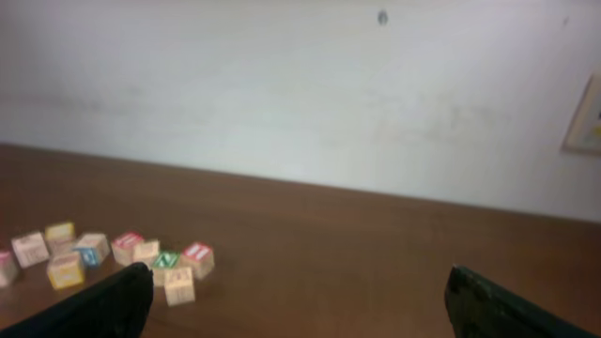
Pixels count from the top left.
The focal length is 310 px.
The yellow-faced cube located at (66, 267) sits 37.2 centimeters from the camera.
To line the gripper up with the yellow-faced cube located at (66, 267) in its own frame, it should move 28.7 centimeters left and 19.5 centimeters down.
